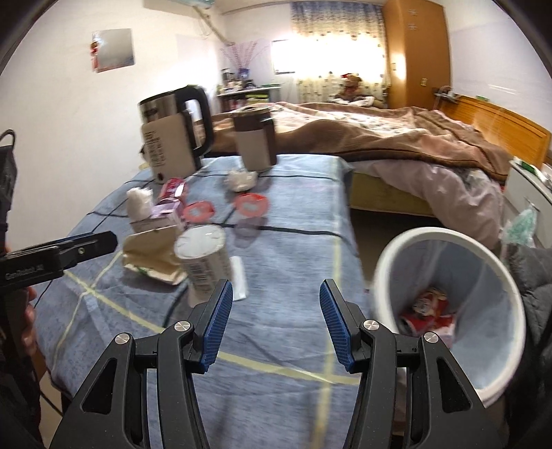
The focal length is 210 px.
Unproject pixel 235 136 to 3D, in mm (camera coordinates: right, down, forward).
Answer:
(-83, -200, 408)

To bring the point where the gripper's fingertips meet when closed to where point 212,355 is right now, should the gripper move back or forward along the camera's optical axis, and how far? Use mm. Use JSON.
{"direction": "back", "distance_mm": 56}

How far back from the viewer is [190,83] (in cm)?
174.0

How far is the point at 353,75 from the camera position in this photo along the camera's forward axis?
6.579 feet

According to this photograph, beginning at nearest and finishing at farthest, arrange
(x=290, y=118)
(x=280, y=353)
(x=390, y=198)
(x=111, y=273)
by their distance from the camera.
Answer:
(x=280, y=353) < (x=111, y=273) < (x=390, y=198) < (x=290, y=118)

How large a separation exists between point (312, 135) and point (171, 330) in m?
0.79

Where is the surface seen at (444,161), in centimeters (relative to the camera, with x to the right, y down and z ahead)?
(64.6, -26.8, 58.1)

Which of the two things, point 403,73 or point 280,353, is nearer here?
point 280,353

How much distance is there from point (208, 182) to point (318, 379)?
39.2cm

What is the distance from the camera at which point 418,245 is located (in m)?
0.25

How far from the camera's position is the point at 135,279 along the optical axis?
0.734ft

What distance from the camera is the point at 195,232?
0.19 metres

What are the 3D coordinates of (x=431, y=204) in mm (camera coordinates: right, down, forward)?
(601, -108, 645)

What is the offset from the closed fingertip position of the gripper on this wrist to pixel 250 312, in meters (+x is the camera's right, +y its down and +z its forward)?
(-0.023, 0.037, 0.057)

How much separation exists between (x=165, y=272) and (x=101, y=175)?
1452mm

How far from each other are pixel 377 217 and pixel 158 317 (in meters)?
0.91

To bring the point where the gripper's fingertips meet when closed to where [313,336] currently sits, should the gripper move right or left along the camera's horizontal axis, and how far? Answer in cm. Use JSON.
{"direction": "right", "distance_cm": 3.1}

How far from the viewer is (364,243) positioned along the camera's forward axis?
3.025 ft

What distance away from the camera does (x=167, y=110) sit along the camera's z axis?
0.38m

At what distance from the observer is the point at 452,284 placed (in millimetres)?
252

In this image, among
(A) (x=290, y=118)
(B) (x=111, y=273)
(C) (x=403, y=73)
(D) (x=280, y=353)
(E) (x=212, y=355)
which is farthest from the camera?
(C) (x=403, y=73)

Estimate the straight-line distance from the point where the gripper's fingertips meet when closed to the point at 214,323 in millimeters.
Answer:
54

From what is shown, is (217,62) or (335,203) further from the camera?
(217,62)

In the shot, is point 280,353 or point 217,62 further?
point 217,62

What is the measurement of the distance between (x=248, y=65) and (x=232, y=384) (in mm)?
3246

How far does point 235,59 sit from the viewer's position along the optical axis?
219.1cm

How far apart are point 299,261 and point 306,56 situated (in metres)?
2.97
